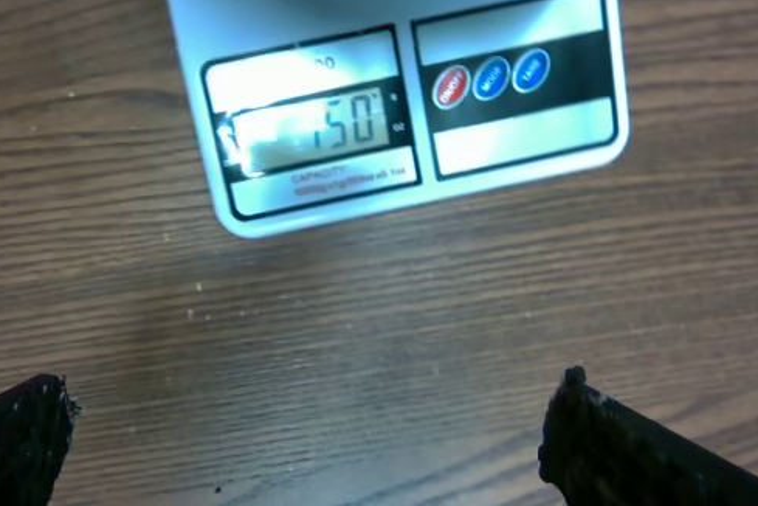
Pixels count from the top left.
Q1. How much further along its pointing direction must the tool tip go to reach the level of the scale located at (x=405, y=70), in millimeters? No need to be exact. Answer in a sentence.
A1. The scale located at (x=405, y=70) is 109 mm ahead.

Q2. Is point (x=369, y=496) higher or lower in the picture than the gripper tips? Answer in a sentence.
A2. Point (x=369, y=496) is lower in the picture.

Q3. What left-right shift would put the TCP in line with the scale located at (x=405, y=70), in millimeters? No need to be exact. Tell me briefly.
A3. 31 mm to the right.

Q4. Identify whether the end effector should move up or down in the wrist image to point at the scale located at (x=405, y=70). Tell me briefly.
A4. Up, as the camera sees it.

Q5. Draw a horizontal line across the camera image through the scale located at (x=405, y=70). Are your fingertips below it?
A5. Yes.

